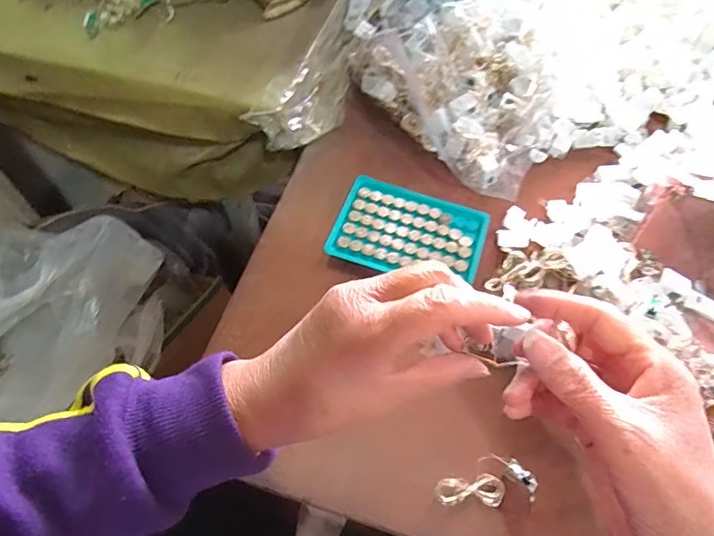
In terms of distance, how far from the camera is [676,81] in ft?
1.841

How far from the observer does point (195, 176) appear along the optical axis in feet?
1.978

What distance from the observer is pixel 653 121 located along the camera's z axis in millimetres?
545

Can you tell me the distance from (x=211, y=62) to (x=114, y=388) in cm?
39.1

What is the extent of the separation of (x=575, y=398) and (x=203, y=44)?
515mm

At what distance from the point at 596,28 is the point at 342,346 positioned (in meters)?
0.569

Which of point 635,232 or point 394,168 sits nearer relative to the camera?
point 635,232

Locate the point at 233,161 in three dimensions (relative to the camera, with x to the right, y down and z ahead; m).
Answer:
(-0.151, -0.129, 0.604)

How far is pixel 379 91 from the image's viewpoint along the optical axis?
50.8 cm

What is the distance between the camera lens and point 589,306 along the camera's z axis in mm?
245

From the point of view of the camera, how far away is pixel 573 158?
517mm

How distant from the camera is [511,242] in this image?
444mm

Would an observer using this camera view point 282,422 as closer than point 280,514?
Yes

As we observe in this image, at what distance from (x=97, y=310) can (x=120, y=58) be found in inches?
10.73

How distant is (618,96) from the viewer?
0.543m

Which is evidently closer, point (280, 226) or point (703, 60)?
point (280, 226)

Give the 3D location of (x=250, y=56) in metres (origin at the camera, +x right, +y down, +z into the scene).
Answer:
(-0.112, -0.223, 0.523)

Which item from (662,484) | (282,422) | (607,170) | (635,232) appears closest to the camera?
(662,484)

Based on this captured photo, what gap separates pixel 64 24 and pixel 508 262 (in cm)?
55.3

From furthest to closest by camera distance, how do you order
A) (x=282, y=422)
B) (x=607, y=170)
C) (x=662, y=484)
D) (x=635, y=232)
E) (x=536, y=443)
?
(x=607, y=170) > (x=635, y=232) > (x=536, y=443) > (x=282, y=422) > (x=662, y=484)

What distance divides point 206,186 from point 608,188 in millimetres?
454

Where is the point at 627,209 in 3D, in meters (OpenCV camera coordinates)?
(0.248, -0.054, 0.453)

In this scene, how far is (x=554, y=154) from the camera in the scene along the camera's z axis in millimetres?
519
